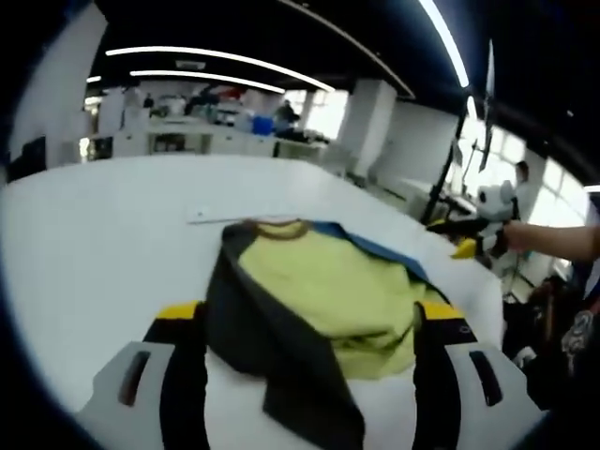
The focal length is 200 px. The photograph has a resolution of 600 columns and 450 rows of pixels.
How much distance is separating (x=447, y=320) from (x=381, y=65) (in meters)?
4.06

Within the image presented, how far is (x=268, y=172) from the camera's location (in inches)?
30.42

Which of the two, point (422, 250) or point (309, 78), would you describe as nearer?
point (422, 250)

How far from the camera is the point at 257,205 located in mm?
469

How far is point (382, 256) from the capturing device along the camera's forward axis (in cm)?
37.0

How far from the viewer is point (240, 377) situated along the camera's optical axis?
0.440 ft

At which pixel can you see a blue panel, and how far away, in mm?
(380, 248), 407 mm

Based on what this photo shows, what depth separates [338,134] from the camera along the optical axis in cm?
428.7

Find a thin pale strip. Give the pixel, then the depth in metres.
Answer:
[239, 217], 0.397 metres

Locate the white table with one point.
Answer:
(103, 244)

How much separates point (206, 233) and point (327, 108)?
5536 millimetres

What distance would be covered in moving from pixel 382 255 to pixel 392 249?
0.09 metres

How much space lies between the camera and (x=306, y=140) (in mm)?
2615

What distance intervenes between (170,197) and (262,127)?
2207mm

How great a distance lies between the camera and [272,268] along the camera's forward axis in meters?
0.28

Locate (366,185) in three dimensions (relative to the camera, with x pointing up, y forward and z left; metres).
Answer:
(0.644, 3.553, -1.069)

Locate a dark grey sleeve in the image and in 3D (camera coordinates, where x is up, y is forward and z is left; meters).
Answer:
(272, 347), at (-0.117, 0.154, 0.033)

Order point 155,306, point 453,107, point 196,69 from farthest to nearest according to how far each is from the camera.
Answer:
point 196,69, point 453,107, point 155,306

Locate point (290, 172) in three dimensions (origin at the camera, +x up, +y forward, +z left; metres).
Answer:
(0.210, 0.855, 0.080)

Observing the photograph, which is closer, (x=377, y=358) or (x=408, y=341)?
(x=377, y=358)

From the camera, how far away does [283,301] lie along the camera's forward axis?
0.21 metres
